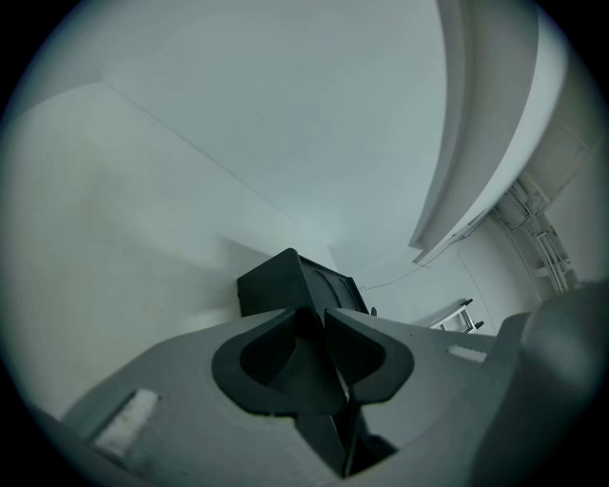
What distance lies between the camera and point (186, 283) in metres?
0.095

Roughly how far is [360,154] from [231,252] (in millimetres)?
321

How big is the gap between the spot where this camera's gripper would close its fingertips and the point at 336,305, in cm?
5.3

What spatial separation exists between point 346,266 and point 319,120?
1.003 m

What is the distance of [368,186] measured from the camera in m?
0.385

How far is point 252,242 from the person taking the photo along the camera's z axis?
0.201 m

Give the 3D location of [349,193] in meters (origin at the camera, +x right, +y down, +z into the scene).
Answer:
(0.124, -0.136, 0.387)

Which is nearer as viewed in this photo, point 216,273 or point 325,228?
point 216,273

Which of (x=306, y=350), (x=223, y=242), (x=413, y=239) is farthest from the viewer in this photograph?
(x=413, y=239)

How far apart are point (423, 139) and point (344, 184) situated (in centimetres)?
26.8

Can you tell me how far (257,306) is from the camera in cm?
11.9

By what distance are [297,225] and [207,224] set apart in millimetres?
281

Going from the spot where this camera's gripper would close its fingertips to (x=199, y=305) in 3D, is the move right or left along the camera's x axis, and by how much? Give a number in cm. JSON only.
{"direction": "left", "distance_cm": 9.4}

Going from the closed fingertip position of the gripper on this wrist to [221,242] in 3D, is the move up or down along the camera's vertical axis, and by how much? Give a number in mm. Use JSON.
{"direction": "up", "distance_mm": 53}

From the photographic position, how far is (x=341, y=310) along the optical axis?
0.096 metres

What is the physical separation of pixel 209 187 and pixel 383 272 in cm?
202.3

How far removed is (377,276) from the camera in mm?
1748

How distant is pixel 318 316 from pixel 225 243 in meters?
0.127

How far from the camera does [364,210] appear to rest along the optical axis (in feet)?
1.596

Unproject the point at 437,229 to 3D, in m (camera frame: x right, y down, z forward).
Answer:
(0.949, -0.085, 0.825)

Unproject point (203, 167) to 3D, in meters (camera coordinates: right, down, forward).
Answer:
(-0.150, -0.108, 0.170)

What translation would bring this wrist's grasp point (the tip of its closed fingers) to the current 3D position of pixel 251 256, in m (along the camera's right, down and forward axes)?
(-0.080, -0.033, 0.075)

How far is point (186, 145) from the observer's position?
15.1cm

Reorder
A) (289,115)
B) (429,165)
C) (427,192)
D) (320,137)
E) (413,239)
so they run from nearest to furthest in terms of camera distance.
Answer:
(289,115) < (320,137) < (429,165) < (427,192) < (413,239)

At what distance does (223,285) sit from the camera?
126 mm

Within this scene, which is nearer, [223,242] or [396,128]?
[223,242]

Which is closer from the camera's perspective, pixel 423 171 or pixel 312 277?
pixel 312 277
